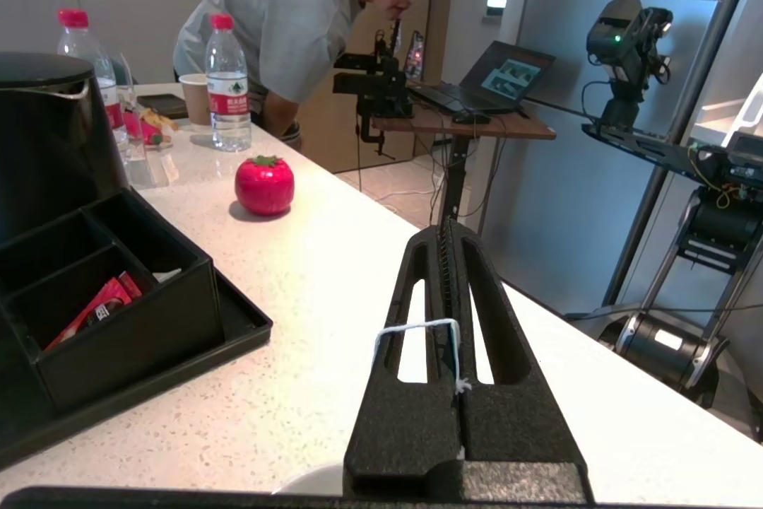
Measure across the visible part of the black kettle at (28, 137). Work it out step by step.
Real span ~ 15.5 cm
Endpoints: (3, 52), (53, 219)
Span in pixels = sqrt((53 - 3)**2 + (219 - 52)**2) = 174 px
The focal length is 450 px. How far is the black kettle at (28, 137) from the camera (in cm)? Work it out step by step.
Distance = focal length * real span / span in pixels = 450 * 15.5 / 174 = 40.1 cm
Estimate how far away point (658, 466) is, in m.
0.308
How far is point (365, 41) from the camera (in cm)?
261.1
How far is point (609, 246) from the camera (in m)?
1.472
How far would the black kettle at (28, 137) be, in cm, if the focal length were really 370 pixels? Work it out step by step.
Distance = focal length * real span / span in pixels = 370 * 15.5 / 174 = 33.0 cm
